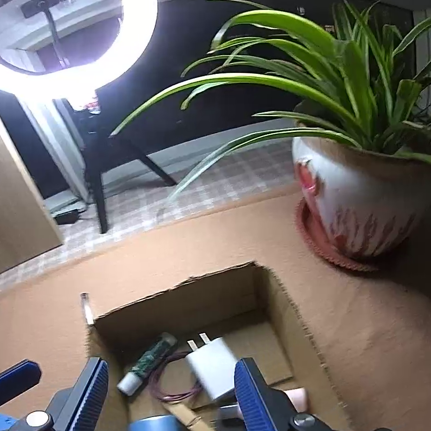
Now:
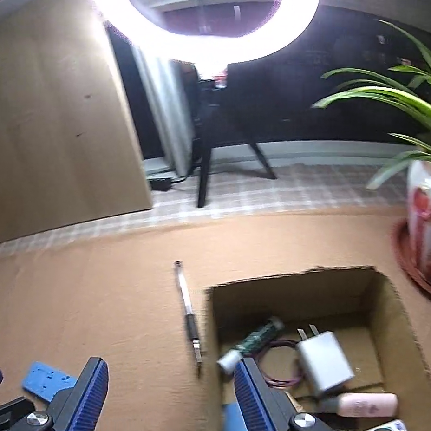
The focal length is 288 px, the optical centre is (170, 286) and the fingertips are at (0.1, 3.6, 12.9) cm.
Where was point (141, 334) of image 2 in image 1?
[61, 370]
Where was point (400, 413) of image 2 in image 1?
[311, 407]
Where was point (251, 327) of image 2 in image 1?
[146, 347]
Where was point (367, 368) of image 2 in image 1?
[272, 364]
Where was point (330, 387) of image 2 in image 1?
[223, 393]
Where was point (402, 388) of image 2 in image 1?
[308, 382]
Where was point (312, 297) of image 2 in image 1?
[198, 306]
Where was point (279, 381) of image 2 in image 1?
[175, 395]
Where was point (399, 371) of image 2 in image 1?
[301, 364]
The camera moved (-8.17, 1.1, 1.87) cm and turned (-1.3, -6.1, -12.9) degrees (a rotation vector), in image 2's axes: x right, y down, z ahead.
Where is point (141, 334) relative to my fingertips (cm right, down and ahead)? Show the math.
In image 1: (61, 370)
Lens distortion: too large to triangulate
Depth ≈ 30.9 cm
Right of the camera = (x − centre x) × depth / focal length = (141 − 170) × 30.9 / 288 = -3.1 cm
Down from the camera = (y − centre y) × depth / focal length = (334 − 286) × 30.9 / 288 = 5.1 cm
Offset = (right, down, depth) − fingertips = (-3.1, 5.1, 30.9) − (0.1, 3.6, 12.9) = (-3.2, 1.5, 18.0) cm
Is that point where the fingertips would close? no
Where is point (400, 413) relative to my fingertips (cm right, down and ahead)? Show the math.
In image 1: (311, 407)
Lens distortion: too large to triangulate
Depth ≈ 16.1 cm
Right of the camera ≈ 18.9 cm
Down from the camera ≈ 10.4 cm
Offset = (right, down, depth) − fingertips = (18.9, 10.4, 16.1) − (0.1, 3.6, 12.9) = (18.8, 6.8, 3.2) cm
Is that point where the fingertips would close? no
